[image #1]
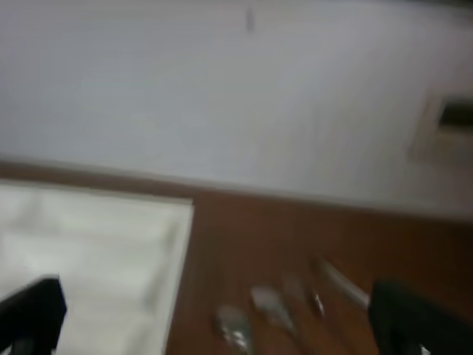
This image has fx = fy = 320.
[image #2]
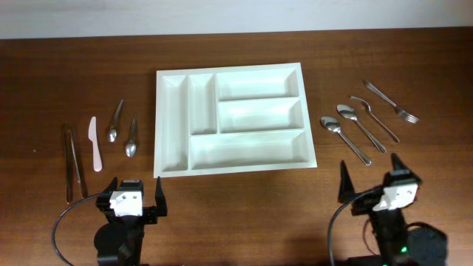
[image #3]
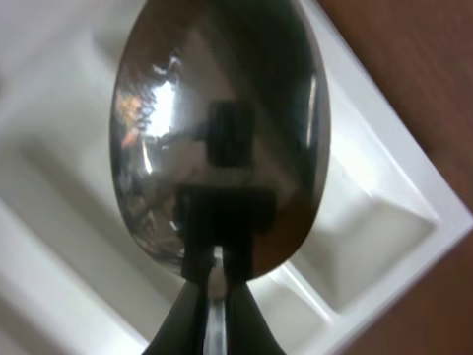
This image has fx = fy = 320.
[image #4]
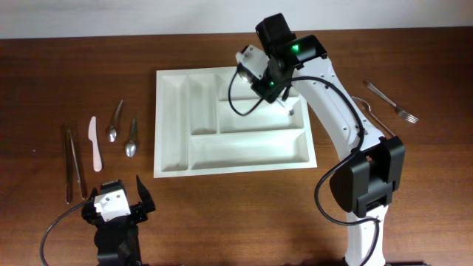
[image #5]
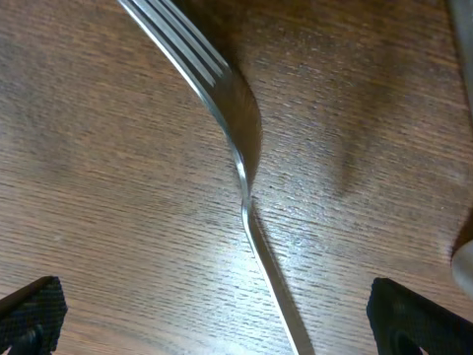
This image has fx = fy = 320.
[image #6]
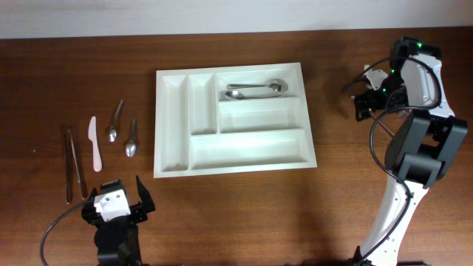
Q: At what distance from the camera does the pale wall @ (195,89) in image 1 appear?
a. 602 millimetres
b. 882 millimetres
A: a. 602 millimetres
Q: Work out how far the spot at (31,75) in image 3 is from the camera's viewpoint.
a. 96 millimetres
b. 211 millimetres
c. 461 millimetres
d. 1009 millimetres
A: b. 211 millimetres
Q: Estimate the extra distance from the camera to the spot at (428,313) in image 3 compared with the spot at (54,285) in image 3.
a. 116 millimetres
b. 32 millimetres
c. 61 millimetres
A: c. 61 millimetres
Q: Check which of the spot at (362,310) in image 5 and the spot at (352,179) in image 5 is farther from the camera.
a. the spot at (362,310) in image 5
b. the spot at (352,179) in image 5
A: a. the spot at (362,310) in image 5
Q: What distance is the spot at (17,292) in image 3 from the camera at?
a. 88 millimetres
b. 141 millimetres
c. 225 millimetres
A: c. 225 millimetres
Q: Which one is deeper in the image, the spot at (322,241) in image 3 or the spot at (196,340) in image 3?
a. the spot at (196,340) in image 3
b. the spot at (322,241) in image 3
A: b. the spot at (322,241) in image 3
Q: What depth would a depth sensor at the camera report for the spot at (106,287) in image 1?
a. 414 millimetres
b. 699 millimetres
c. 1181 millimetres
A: a. 414 millimetres
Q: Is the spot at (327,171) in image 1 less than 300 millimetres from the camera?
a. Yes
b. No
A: b. No
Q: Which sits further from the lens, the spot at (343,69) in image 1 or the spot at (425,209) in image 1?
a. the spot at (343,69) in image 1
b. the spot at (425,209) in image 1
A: b. the spot at (425,209) in image 1
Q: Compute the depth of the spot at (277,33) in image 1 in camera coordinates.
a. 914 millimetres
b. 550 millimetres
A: b. 550 millimetres
